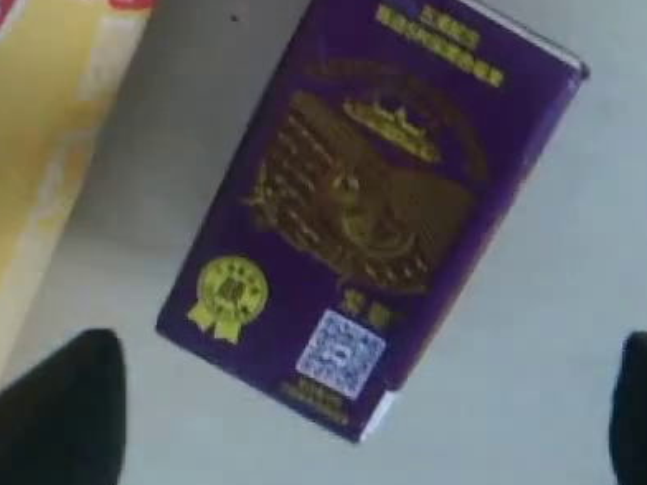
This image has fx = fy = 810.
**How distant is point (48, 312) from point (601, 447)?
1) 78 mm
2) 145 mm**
2

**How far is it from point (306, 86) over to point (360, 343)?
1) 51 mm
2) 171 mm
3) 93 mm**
1

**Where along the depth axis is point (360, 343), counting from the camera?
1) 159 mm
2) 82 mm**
1

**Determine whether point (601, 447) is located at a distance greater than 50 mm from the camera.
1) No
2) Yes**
2

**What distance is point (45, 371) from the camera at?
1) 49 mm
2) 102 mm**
2

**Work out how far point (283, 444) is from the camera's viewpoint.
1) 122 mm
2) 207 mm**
2

